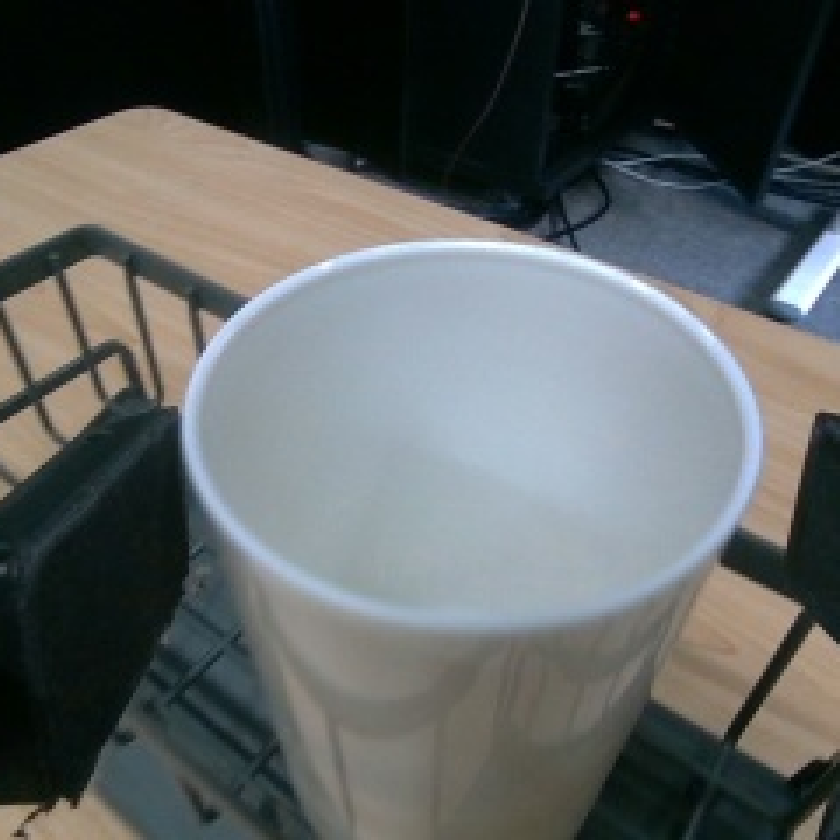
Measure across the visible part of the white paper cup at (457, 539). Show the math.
Actual size: about 5.7 cm
Opposite edges: (208, 539), (729, 539)
Apparent size = 729 - 208 = 521 px
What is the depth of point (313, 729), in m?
0.097
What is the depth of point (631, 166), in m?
1.881
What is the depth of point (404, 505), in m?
0.146
